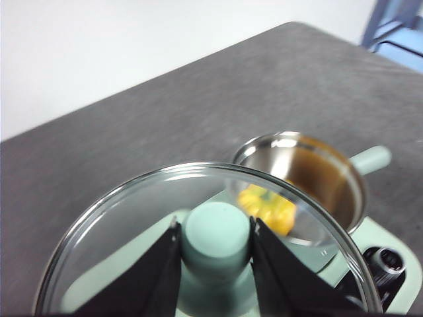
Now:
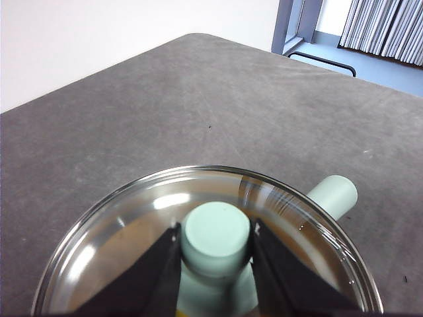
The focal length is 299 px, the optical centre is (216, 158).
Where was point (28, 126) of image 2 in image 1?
[173, 87]
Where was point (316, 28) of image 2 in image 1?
[418, 14]
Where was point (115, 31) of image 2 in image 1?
[235, 20]
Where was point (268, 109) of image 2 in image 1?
[346, 97]
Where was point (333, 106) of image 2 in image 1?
[403, 101]
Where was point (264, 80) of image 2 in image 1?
[347, 71]
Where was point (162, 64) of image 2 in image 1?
[265, 49]
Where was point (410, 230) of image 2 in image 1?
out of view
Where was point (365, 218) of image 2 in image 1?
[401, 186]
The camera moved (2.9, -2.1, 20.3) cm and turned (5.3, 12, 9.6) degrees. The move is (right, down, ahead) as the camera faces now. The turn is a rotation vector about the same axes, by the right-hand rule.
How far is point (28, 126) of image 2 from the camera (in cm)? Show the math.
In image 1: (173, 87)
Lens distortion: small
Corrected for the turn = (173, 87) rotated by (-5.3, -12, -9.6) degrees = (98, 126)
Shift in x = 98 - 28 = 70 px
Pixels from centre = 98 - 216 = -118 px
Depth = (focal length * move right - pixels from centre * move ahead) / shift = (299 * 2.9 - (-118) * 20.3) / 70 = (867.1 - (-2395.4)) / 70 = 3262.5 / 70 = 46.6 cm
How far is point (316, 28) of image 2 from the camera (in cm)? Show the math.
In image 1: (418, 14)
Lens distortion: small
Corrected for the turn = (418, 14) rotated by (-5.3, -12, -9.6) degrees = (311, 36)
Shift in y = 36 - 28 = 8 px, too small to triangulate
Estimated depth: about 301.6 cm
